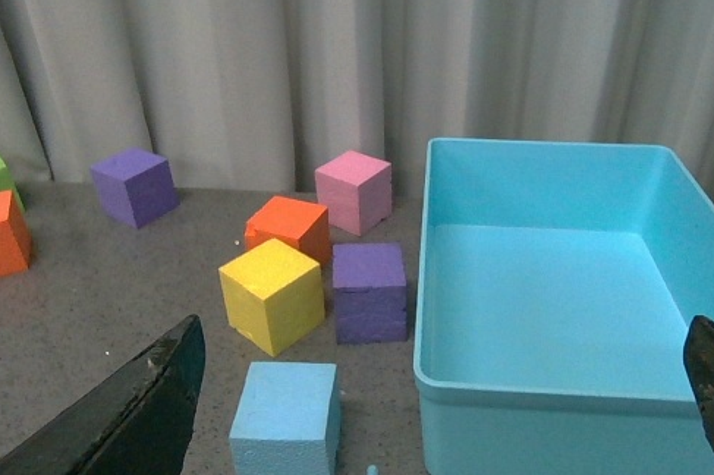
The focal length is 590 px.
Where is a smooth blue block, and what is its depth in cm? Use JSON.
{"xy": [286, 427], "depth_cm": 35.2}
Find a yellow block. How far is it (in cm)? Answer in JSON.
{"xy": [271, 292], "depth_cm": 44.7}
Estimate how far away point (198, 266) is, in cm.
58.5
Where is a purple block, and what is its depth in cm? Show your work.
Location: (373, 291)
Endpoints: (369, 244), (369, 342)
Span in pixels = 342 − 244 = 98 px
Physical span ≈ 8.2 cm
Depth = focal length × physical span / span in pixels = 590 × 8.2 / 98 = 49.4 cm
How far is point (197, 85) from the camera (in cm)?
66.0
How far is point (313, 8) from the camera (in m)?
0.628
